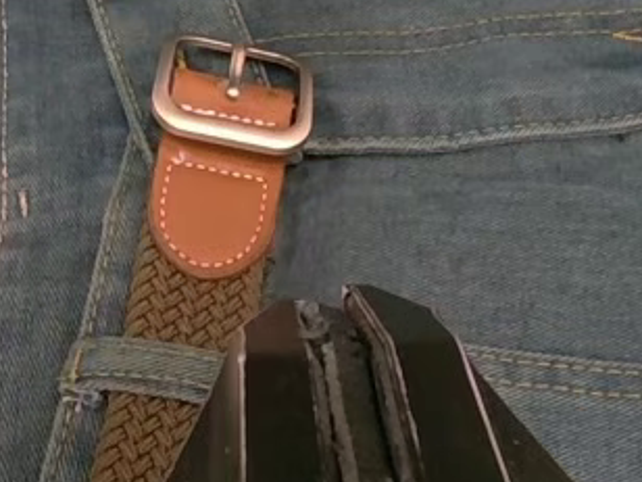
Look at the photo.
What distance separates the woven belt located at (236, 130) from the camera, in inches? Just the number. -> 5.8
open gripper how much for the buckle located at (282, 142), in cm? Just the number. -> 3.0
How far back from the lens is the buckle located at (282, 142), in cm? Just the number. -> 14.9
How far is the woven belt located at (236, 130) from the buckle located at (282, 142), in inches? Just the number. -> 0.3
